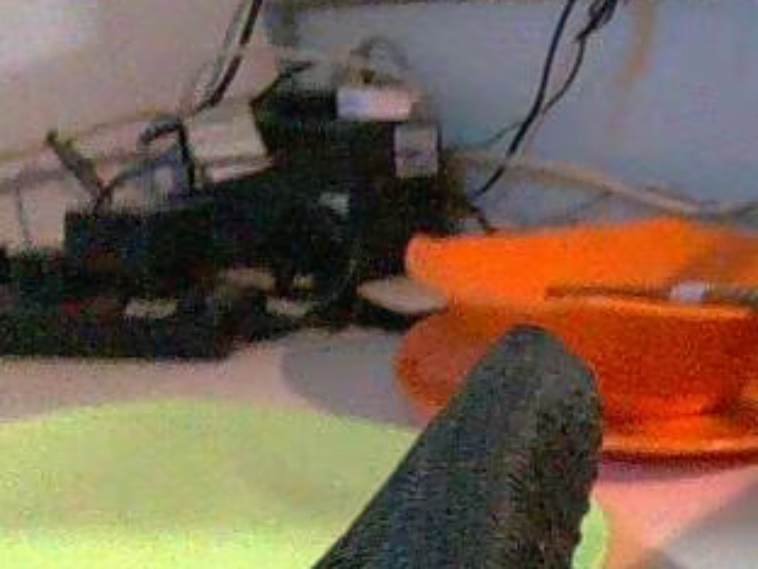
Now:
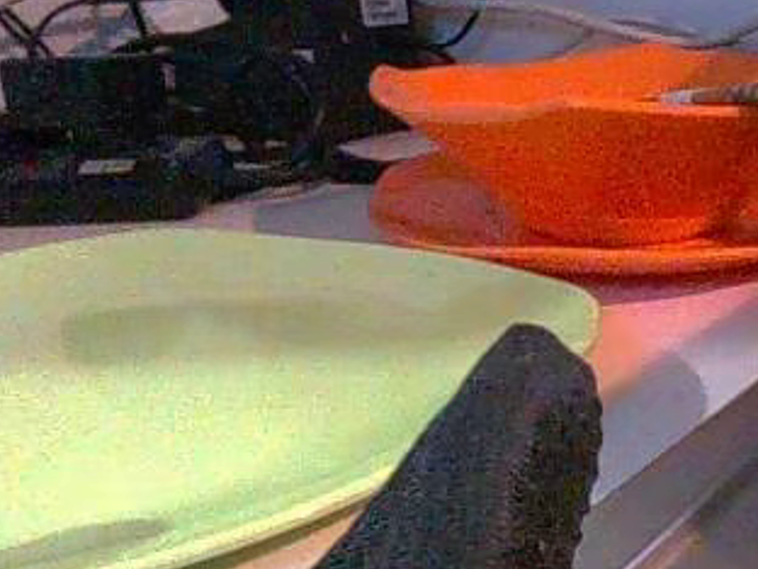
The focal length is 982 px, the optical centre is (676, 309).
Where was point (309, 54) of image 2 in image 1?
[344, 201]
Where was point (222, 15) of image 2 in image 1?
[266, 160]
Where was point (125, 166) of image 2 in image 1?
[167, 309]
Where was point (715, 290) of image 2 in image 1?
[717, 475]
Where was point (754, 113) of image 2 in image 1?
out of view
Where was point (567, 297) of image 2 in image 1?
hidden
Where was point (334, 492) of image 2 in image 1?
out of view
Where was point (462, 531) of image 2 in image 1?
on the gripper
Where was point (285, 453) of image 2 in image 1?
out of view
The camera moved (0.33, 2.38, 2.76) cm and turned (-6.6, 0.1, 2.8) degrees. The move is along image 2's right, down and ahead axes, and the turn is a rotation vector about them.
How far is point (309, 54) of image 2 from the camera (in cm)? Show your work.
Same point in image 1: (344, 201)
Lens distortion: small
Corrected for the turn = (344, 201) rotated by (6.6, -0.1, -2.8) degrees = (328, 101)
Parallax in y = 101 - 54 = 47 px
Pixels from centre = 101 - 309 = -208 px
Depth = (focal length * move down - pixels from centre * move ahead) / parallax = (982 * 2.38 - (-208) * 2.76) / 47 = (2337.16 - (-574.08)) / 47 = 2911.24 / 47 = 61.9 cm
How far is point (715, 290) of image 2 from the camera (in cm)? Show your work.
Same point in image 1: (717, 475)
Lens distortion: small
Corrected for the turn = (717, 475) rotated by (6.6, -0.1, -2.8) degrees = (720, 358)
Parallax in y = 358 - 290 = 68 px
Pixels from centre = 358 - 309 = 49 px
Depth = (focal length * move down - pixels from centre * move ahead) / parallax = (982 * 2.38 - 49 * 2.76) / 68 = (2337.16 - 135.24) / 68 = 2201.92 / 68 = 32.4 cm
